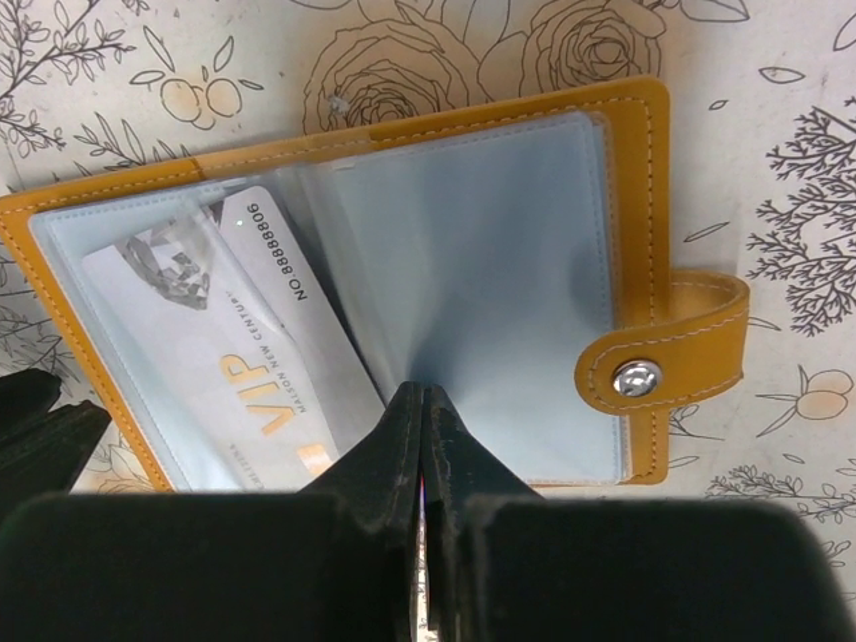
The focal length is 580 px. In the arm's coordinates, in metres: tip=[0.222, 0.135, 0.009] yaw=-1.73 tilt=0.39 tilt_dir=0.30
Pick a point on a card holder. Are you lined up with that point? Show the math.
Card holder: at (478, 214)
Spot straight below the gripper: (429, 382)
Gap right in the image ≈ 0.012 m
Gap up in the image ≈ 0.051 m
Image right, in the arm's axes = (cos(yaw), sin(yaw)) = (cos(-1.73), sin(-1.73)) = (-0.159, -0.987)
Image up, in the arm's axes = (-sin(yaw), cos(yaw)) = (0.987, -0.159)
Move = gap right × image right + gap up × image up = 0.012 × (-0.159, -0.987) + 0.051 × (0.987, -0.159) = (0.048, -0.020) m
Target = tip + move = (0.222, 0.135) + (0.048, -0.020) = (0.270, 0.115) m
Distance to move = √(0.048² + (-0.020)²) = 0.052 m
Lined up (within 0.02 m)? 0.052 ≥ 0.02, so no
